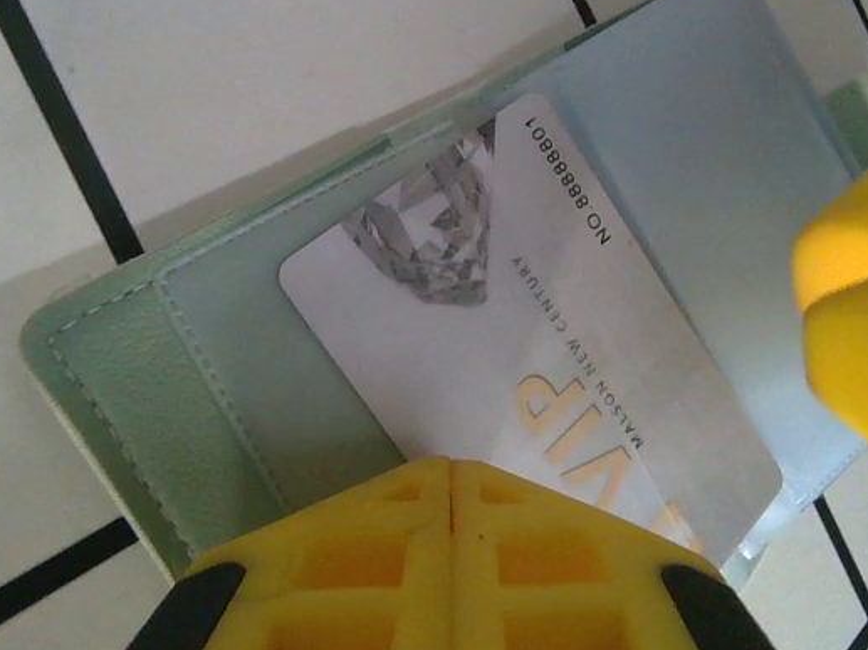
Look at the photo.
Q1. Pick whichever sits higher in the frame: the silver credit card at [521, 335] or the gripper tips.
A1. The silver credit card at [521, 335].

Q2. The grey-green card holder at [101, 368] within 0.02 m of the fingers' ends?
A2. No.

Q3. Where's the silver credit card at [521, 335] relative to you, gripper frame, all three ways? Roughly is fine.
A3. Right 0.01 m; up 0.01 m; forward 0.02 m.

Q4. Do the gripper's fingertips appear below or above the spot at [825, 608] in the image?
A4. Above.

